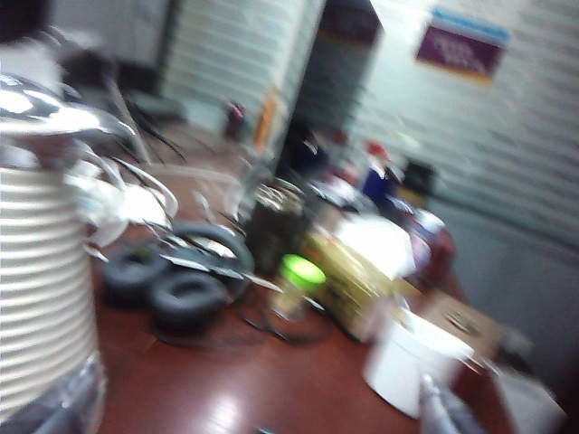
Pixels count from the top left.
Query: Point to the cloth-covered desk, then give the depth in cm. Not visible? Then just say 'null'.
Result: null
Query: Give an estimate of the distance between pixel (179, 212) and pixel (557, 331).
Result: 162.6 centimetres
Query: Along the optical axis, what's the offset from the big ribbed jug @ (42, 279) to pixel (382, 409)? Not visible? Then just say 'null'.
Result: 22.8 centimetres
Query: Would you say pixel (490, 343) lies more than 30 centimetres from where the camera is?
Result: yes
